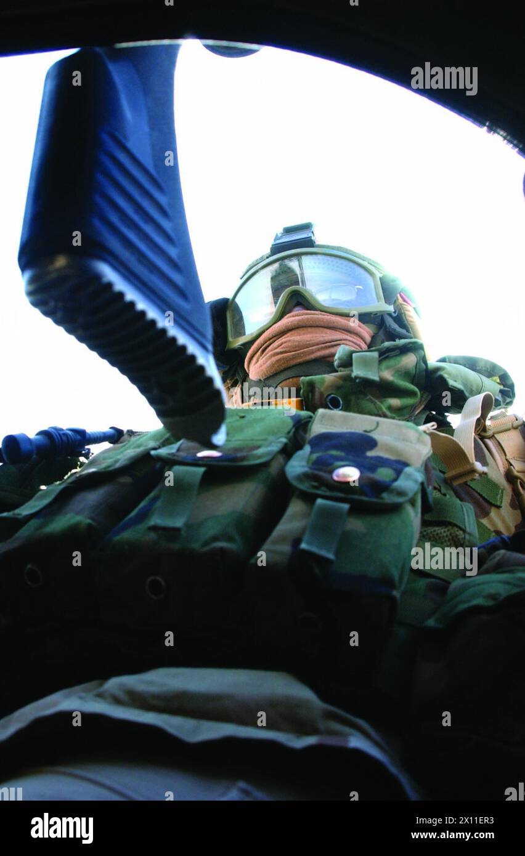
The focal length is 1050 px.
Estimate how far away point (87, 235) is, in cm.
57.4
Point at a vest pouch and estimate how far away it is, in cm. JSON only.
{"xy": [339, 546], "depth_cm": 68.1}
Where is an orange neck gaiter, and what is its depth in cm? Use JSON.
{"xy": [303, 342], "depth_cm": 115.5}
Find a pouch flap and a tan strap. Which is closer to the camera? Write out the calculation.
Pouch flap: pixel (241, 440), depth ≈ 79.5 cm
Tan strap: pixel (463, 441), depth ≈ 95.7 cm
Depths: 79.5 < 95.7
Closer: pouch flap
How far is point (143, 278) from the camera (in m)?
0.596
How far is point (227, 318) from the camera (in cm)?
133.5
